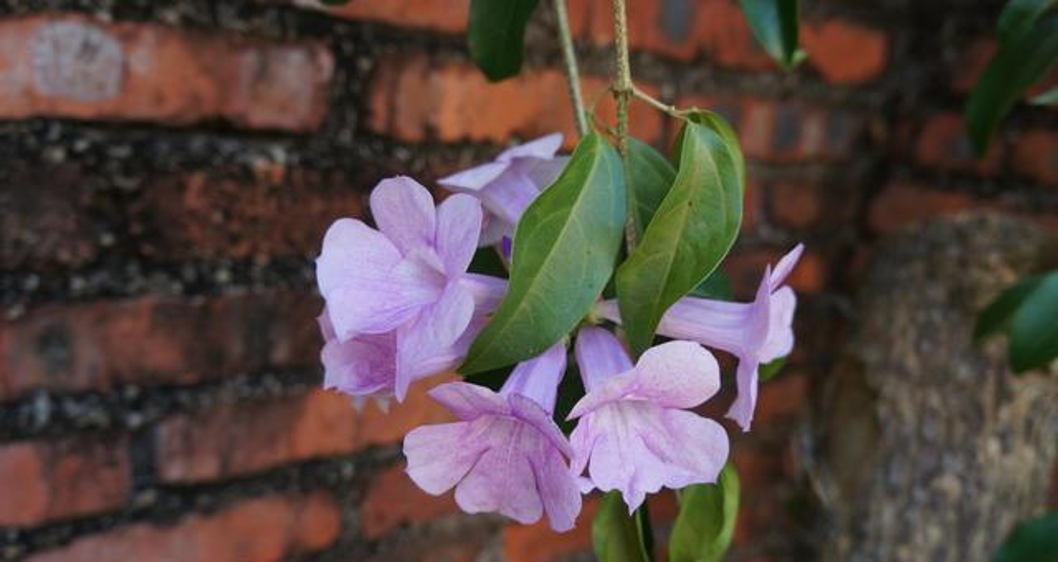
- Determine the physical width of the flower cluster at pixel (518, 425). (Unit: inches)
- 5.8 in
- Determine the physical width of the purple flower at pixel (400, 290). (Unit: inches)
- 2.3 in
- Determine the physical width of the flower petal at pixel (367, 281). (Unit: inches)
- 1.2 in
